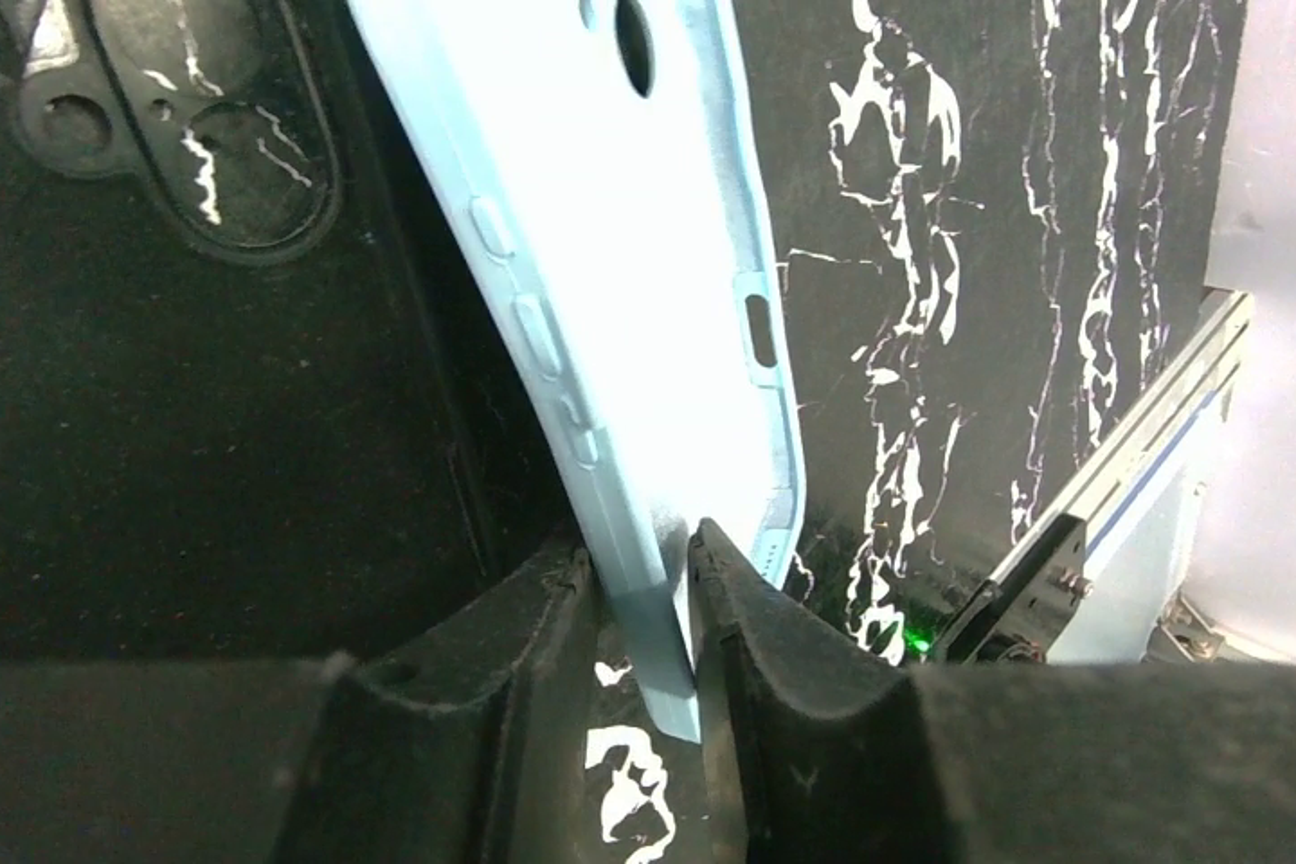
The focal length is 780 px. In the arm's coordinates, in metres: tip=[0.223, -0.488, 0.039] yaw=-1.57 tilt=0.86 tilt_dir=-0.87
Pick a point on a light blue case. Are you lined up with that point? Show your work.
Light blue case: pixel (596, 180)
Spot straight below the gripper: (591, 505)
Gap right in the image ≈ -0.004 m
Gap up in the image ≈ 0.064 m
Image right, in the arm's axes = (cos(yaw), sin(yaw)) = (cos(-1.57), sin(-1.57)) = (0.001, -1.000)
Image up, in the arm's axes = (-sin(yaw), cos(yaw)) = (1.000, 0.001)
Move = gap right * image right + gap up * image up = -0.004 * (0.001, -1.000) + 0.064 * (1.000, 0.001) = (0.064, 0.004) m
Target = tip + move = (0.223, -0.488) + (0.064, 0.004) = (0.287, -0.484) m
Length of the move = sqrt(0.064^2 + 0.004^2) = 0.064 m
Lined up (within 0.02 m)? 0.064 >= 0.02, so no
